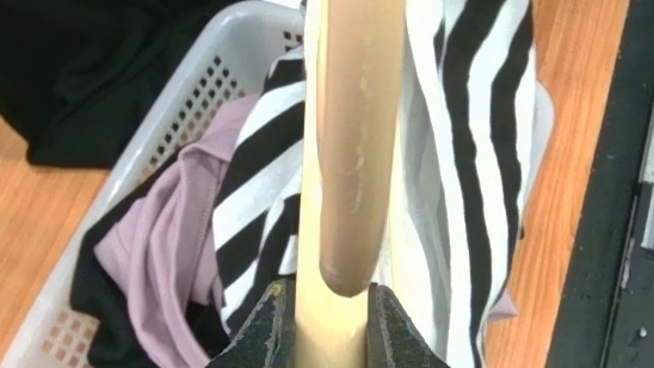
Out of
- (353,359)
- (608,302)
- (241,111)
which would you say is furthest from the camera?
(608,302)

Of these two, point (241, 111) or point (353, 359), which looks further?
point (241, 111)

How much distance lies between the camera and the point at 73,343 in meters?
0.516

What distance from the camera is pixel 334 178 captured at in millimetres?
95

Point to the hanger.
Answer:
(359, 42)

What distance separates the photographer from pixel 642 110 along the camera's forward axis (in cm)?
62.8

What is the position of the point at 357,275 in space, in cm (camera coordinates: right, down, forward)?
(0.4, 1.3, 10.9)

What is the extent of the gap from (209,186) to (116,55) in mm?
234

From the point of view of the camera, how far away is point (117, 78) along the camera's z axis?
65.1cm

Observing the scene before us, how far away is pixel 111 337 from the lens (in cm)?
49.7

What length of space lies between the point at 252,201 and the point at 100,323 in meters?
0.170

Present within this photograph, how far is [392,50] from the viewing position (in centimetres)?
8.4

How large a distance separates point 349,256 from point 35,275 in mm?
583

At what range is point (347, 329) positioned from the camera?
0.390 ft

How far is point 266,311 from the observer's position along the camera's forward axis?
0.406 feet

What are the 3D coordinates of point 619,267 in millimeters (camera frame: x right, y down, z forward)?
(218, 62, 570)
